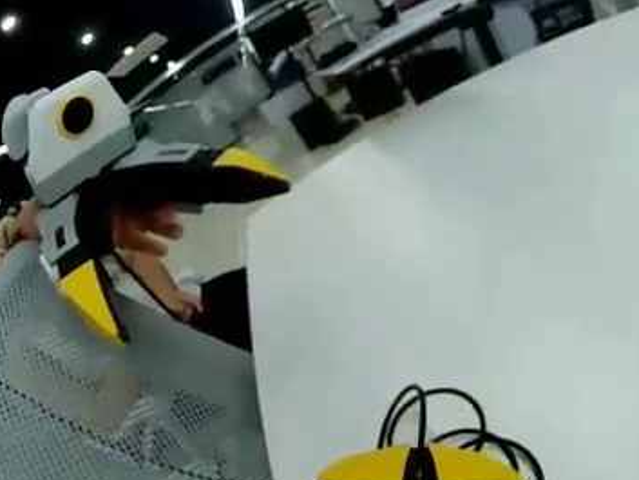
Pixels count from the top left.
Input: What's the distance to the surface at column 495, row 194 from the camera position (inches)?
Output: 9.6in
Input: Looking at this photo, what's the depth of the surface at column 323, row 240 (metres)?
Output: 0.336m
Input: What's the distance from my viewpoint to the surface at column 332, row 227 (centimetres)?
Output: 34.6cm
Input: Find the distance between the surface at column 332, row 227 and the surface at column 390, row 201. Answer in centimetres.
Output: 5.8cm
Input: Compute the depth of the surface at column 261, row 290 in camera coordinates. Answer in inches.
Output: 13.0in
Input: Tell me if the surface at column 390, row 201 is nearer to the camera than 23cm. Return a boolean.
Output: false
